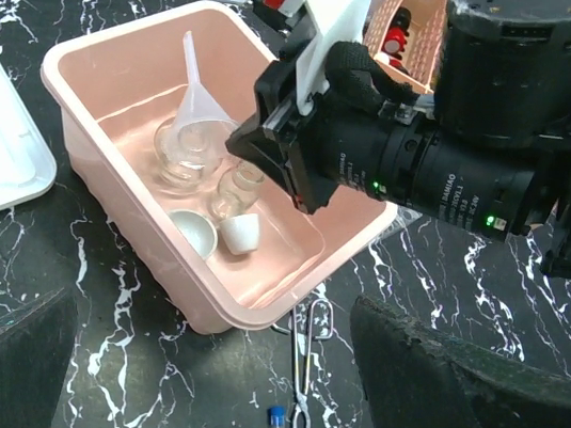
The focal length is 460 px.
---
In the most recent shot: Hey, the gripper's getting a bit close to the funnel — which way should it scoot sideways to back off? right
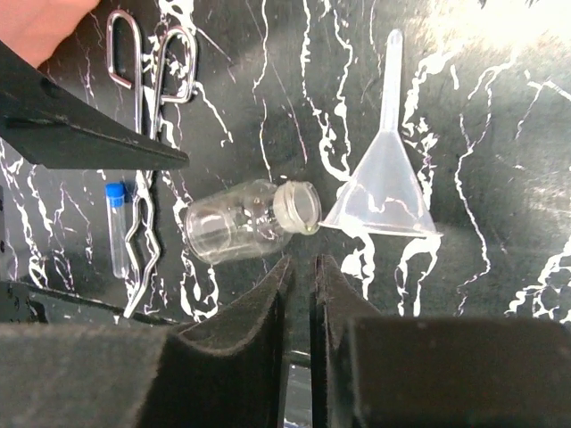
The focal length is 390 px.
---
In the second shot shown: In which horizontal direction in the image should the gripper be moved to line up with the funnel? right
